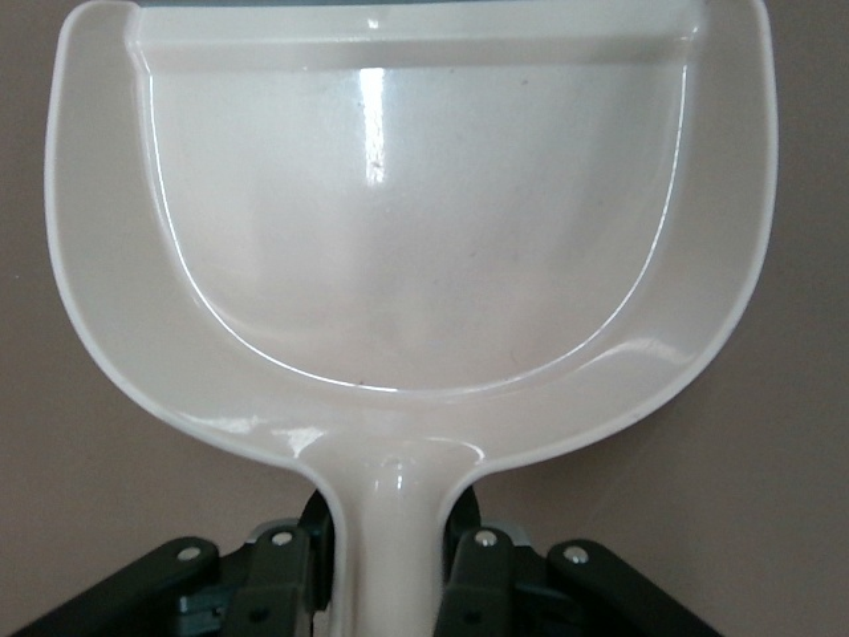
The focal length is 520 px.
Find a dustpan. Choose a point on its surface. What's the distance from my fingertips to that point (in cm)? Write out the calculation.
Where the fingertips would meet: pixel (396, 518), depth ≈ 16.4 cm
Dustpan: pixel (399, 251), depth ≈ 19.2 cm
Ahead = object depth - fingertip depth = 19.2 - 16.4 = 2.8 cm
Right of the fingertips ≈ 0.0 cm
Down from the fingertips ≈ -8.9 cm
Straight-line distance = √(ahead² + right² + down²) = √(2.8² + 0.0² + (-8.9)²) = 9.3 cm
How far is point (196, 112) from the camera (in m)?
0.19
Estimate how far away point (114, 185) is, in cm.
18.0
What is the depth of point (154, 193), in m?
0.19
